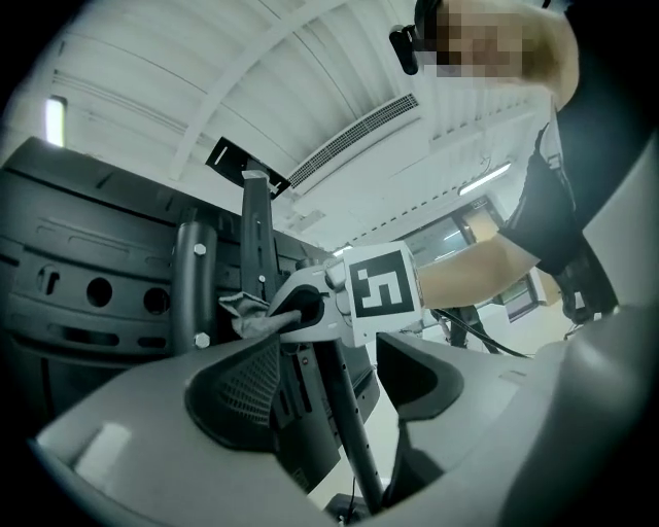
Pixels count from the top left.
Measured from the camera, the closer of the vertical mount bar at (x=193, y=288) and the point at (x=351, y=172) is the vertical mount bar at (x=193, y=288).
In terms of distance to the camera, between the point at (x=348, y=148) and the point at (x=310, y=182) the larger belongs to the point at (x=310, y=182).
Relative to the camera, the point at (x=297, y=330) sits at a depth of 18.4 cm.
